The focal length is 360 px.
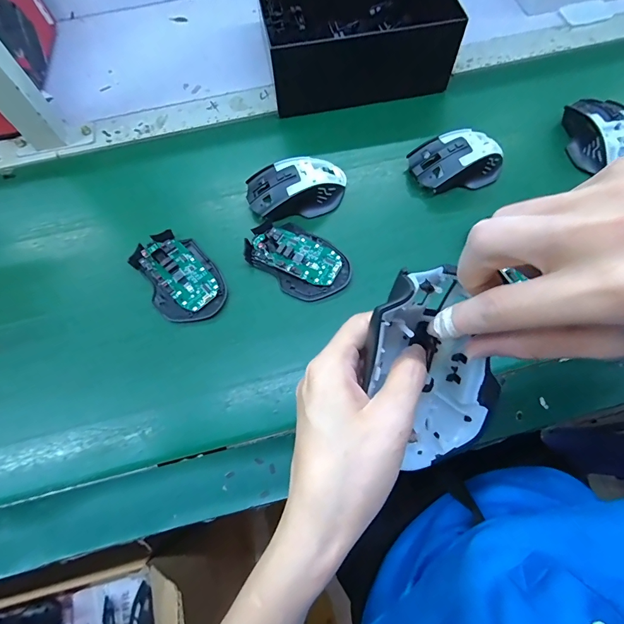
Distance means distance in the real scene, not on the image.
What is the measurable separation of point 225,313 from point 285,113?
11.00 inches

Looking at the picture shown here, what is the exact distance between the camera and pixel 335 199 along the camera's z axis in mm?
424

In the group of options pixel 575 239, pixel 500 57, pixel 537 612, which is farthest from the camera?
pixel 500 57

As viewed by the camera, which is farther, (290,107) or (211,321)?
(290,107)

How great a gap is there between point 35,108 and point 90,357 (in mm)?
301

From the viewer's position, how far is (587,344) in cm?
15.6

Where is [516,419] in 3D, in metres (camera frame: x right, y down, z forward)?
(0.186, 0.097, 0.330)

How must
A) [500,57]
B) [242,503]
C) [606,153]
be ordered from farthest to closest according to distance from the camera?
1. [500,57]
2. [606,153]
3. [242,503]

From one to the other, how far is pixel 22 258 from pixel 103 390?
18.7 centimetres

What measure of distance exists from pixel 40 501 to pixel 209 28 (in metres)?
0.66

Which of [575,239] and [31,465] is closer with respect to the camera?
[575,239]

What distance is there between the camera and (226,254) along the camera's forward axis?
0.40 m

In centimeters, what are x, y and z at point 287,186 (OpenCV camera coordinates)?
(-2.7, -13.7, 39.7)

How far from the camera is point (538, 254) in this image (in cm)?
13.6

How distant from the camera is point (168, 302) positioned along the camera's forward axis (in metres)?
0.38

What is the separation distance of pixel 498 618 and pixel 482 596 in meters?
0.02

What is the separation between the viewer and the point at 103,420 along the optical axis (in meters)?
0.34

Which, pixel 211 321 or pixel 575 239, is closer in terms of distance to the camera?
pixel 575 239

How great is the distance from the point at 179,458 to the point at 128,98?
48.5 centimetres

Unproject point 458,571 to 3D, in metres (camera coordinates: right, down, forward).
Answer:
(0.103, 0.183, 0.256)

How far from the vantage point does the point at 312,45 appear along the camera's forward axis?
405 millimetres

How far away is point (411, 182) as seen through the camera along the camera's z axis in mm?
429

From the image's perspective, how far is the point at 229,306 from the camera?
1.234 ft
